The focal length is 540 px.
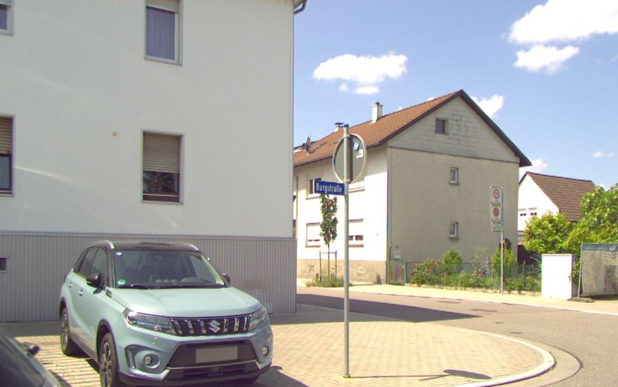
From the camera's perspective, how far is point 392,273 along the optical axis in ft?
92.5

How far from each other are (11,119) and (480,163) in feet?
90.4

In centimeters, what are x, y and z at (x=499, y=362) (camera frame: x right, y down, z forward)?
(269, 231, 775)

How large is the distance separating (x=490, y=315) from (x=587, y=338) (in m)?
3.84

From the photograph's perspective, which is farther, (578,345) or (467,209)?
(467,209)

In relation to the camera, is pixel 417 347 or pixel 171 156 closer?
pixel 417 347

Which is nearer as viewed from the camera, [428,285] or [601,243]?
[601,243]

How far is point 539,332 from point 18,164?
10894 mm

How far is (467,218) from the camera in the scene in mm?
32119

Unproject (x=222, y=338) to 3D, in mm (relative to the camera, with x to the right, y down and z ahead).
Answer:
(-861, 1384, 5269)

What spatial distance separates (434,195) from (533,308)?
590 inches

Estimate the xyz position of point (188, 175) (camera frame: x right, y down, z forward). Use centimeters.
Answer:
(-278, -40, 1242)

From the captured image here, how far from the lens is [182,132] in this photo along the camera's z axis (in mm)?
12429

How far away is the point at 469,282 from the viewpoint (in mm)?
24387

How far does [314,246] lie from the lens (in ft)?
112

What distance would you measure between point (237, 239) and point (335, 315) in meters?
2.90

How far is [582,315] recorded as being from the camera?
14.4 m

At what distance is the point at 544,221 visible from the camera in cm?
2192

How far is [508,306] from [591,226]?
9012 millimetres

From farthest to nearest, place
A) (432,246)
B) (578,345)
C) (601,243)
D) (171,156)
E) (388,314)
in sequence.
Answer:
(432,246)
(601,243)
(388,314)
(171,156)
(578,345)

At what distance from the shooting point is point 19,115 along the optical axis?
34.6 ft

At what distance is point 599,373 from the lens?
23.8 feet

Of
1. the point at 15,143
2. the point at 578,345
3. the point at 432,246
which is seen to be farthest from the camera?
the point at 432,246
